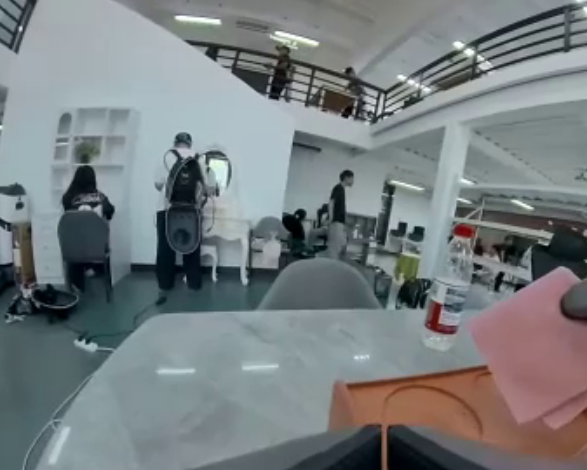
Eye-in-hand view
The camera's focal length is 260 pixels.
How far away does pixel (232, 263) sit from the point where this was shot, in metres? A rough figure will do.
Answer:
approx. 3.26 metres
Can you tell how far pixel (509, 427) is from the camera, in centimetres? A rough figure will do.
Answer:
approx. 12 centimetres
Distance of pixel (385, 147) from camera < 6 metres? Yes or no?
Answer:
yes
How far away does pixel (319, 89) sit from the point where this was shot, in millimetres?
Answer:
approx. 4887 millimetres
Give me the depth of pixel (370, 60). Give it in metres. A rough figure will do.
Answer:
approx. 5.00 metres
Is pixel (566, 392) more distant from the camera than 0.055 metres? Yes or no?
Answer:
yes
